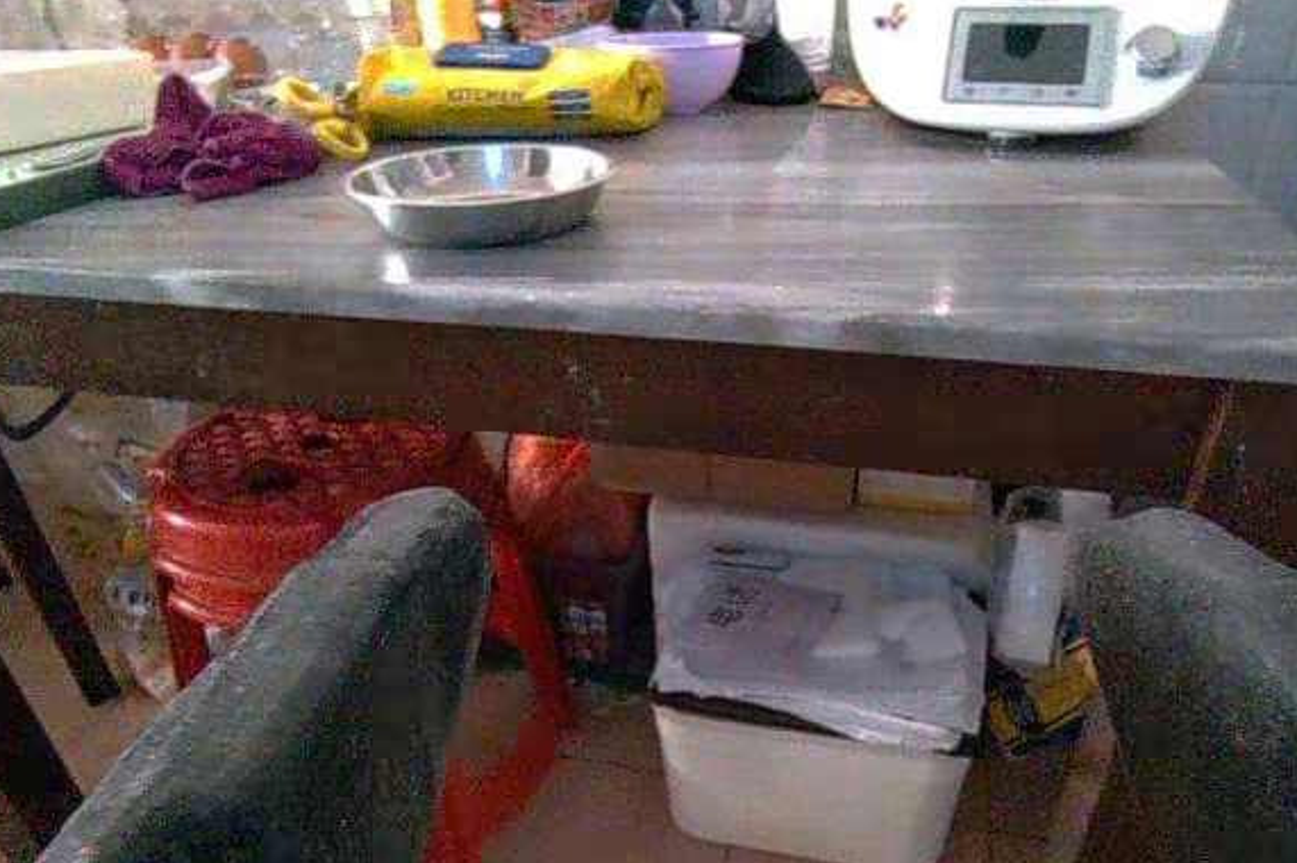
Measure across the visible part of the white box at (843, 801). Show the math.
Physical span: about 29.3 cm
Endpoints: (667, 771), (949, 819)
Span in the image = sqrt((949 - 667)^2 + (819 - 771)^2) = 286 px
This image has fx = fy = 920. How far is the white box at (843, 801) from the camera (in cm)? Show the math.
Distance from the camera = focal length * physical span / span in the image = 920 * 29.3 / 286 = 94.3 cm
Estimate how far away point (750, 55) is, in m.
0.917
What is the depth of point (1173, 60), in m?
0.685
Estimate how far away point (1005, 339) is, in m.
0.406
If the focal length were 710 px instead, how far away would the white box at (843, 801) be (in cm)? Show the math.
Distance from the camera = focal length * physical span / span in the image = 710 * 29.3 / 286 = 72.7 cm
